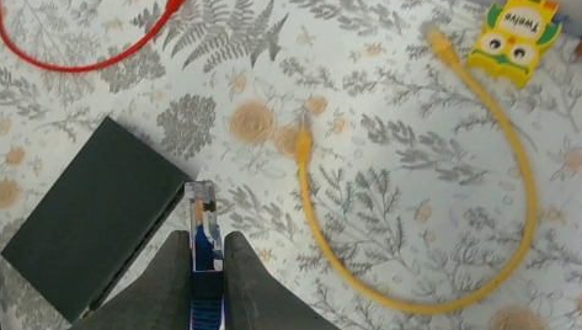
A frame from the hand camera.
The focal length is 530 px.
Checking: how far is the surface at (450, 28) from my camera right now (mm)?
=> Depth: 479 mm.
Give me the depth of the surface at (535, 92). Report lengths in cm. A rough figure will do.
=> It's about 45 cm away.
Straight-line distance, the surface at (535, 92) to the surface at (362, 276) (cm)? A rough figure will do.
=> I'd say 20 cm.
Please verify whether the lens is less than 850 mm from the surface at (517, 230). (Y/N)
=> Y
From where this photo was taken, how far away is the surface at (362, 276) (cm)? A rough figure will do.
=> The camera is 43 cm from the surface at (362, 276).
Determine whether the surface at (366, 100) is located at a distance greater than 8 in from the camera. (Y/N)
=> Y
